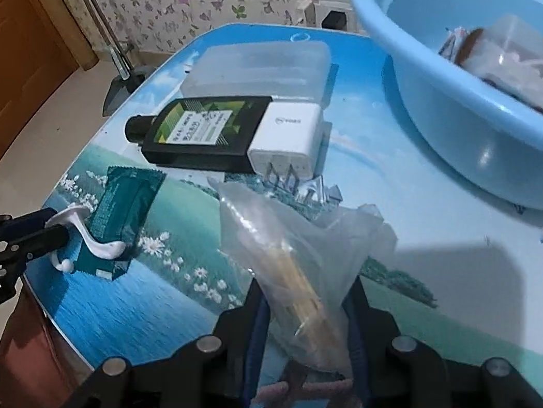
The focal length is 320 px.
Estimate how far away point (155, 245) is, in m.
0.187
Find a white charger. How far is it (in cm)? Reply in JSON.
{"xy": [288, 135], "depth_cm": 18.7}
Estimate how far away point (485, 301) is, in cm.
14.5
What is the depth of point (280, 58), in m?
0.225
